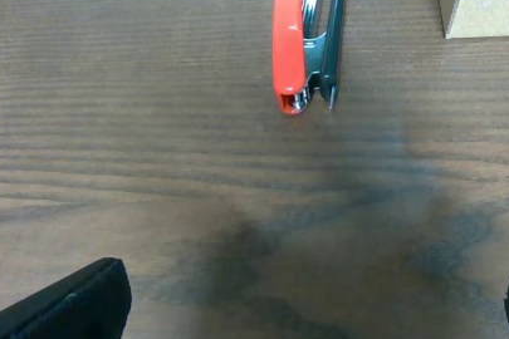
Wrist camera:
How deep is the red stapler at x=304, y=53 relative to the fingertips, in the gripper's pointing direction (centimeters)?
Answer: 12.4
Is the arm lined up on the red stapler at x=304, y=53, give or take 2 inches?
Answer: yes
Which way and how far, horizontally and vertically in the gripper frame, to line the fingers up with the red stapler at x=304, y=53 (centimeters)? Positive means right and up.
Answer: -0.4, 2.2
